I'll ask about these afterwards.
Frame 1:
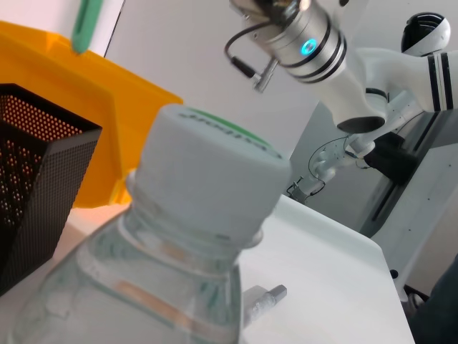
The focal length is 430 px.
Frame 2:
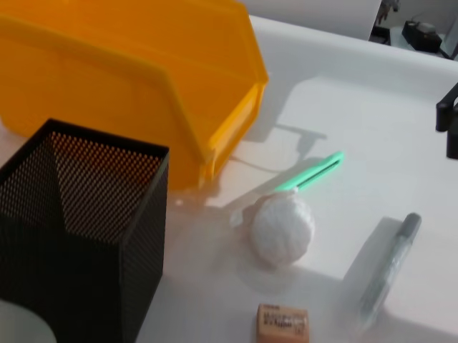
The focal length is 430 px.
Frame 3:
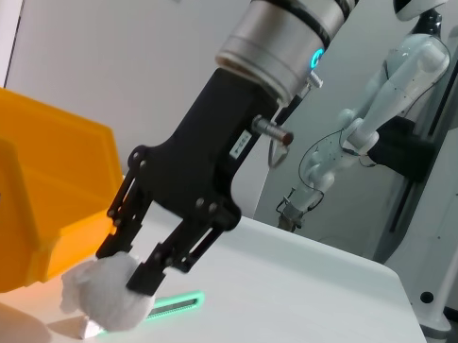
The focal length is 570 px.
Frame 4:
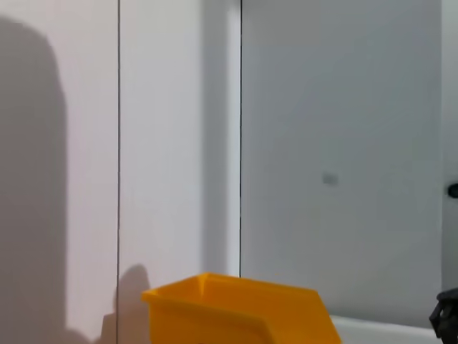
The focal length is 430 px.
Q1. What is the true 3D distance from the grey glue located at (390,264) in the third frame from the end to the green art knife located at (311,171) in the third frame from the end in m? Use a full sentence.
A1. The distance of the grey glue located at (390,264) in the third frame from the end from the green art knife located at (311,171) in the third frame from the end is about 0.106 meters.

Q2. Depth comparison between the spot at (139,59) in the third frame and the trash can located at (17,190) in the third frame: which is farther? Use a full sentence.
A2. Of the spot at (139,59) in the third frame and the trash can located at (17,190) in the third frame, the one with the larger depth is the spot at (139,59) in the third frame.

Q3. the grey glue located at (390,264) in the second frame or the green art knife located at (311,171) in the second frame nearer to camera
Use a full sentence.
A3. Of the two, the grey glue located at (390,264) in the second frame and the green art knife located at (311,171) in the second frame, the one nearest the camera is the grey glue.

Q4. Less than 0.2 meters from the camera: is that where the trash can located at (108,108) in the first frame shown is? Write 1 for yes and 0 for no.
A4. 0

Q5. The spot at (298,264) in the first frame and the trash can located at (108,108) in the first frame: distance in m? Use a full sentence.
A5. The segment joining the spot at (298,264) in the first frame and the trash can located at (108,108) in the first frame has a length of 0.291 meters.

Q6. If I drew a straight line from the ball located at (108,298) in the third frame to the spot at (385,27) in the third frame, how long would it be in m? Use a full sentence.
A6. The distance from the ball located at (108,298) in the third frame to the spot at (385,27) in the third frame is 2.249 meters.

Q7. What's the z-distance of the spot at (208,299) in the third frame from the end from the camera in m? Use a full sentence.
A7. The spot at (208,299) in the third frame from the end has a depth from the camera of 0.300 meters.

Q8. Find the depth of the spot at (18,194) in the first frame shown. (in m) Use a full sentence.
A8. The camera is separated from the spot at (18,194) in the first frame shown by 0.245 meters.

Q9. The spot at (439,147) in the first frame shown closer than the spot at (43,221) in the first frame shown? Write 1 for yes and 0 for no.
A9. 0

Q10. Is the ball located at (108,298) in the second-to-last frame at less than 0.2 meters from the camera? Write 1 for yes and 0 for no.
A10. 0

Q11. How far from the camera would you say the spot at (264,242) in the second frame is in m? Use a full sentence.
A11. Measured from the camera, the spot at (264,242) in the second frame is 0.311 meters away.

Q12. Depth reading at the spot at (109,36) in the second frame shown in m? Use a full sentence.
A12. From the lens, the spot at (109,36) in the second frame shown is about 0.433 meters away.

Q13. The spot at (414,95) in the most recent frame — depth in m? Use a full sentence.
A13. Along the camera's viewing axis, the spot at (414,95) in the most recent frame is 0.830 meters out.

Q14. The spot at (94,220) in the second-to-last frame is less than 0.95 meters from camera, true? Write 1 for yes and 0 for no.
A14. 1

